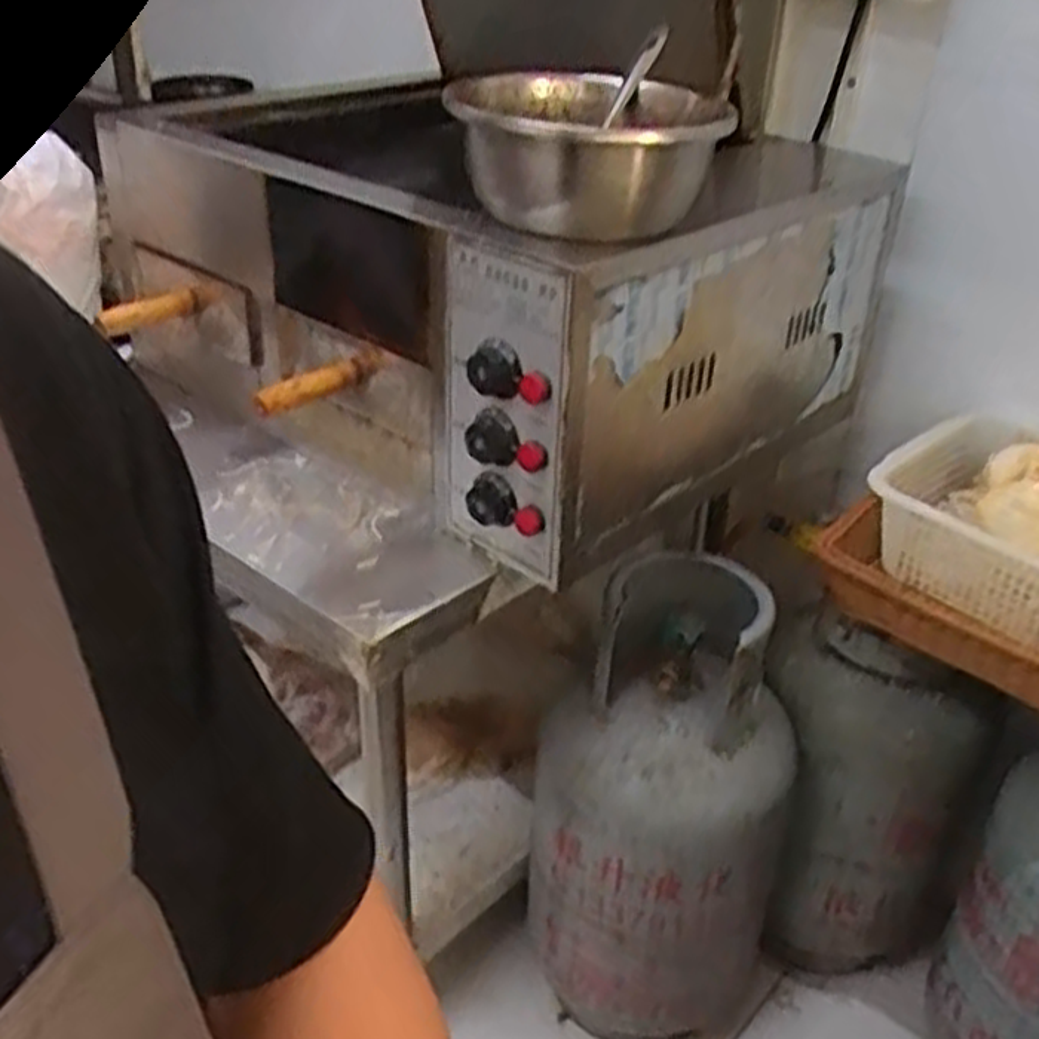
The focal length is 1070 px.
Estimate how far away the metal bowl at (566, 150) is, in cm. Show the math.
Opposite edges: (443, 106), (738, 115)
True span ≈ 25.3 cm
Apparent span = √((738 - 443)² + (115 - 106)²) = 295 px
Depth = focal length × true span / apparent span = 1070 × 25.3 / 295 = 91.8 cm
